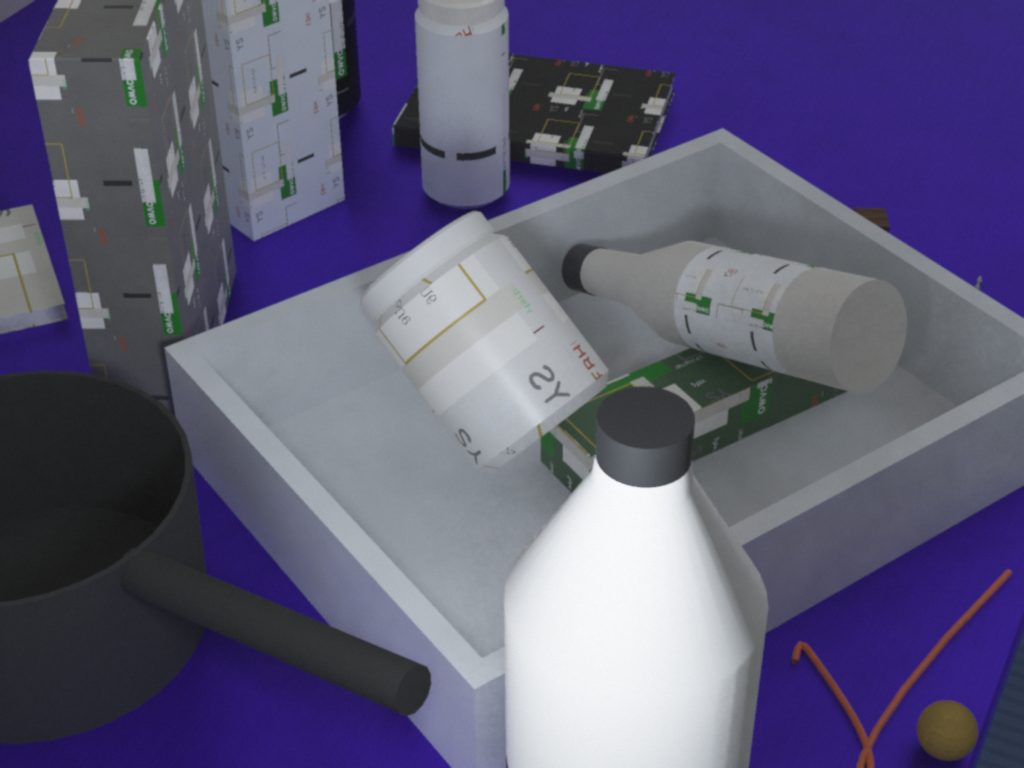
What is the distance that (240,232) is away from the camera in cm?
116.8

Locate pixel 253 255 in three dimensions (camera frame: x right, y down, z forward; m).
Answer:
(-0.171, -0.085, 1.147)

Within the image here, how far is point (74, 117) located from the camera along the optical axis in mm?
881

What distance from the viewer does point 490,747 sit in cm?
78.6

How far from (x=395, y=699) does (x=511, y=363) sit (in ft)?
0.737

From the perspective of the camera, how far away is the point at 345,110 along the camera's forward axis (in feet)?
4.192

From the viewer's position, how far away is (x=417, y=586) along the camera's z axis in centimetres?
90.4

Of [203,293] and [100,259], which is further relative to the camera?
[203,293]

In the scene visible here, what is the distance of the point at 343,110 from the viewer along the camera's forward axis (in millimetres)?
1276

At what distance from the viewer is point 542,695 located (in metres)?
0.564

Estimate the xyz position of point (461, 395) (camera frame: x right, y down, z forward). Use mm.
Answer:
(-25, 6, 874)

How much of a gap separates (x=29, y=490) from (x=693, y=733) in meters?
0.499

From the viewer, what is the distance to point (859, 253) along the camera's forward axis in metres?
1.038

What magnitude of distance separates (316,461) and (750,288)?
262mm

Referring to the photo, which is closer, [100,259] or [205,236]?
[100,259]

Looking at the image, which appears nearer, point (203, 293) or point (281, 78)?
point (203, 293)

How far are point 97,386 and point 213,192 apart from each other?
19.8 cm

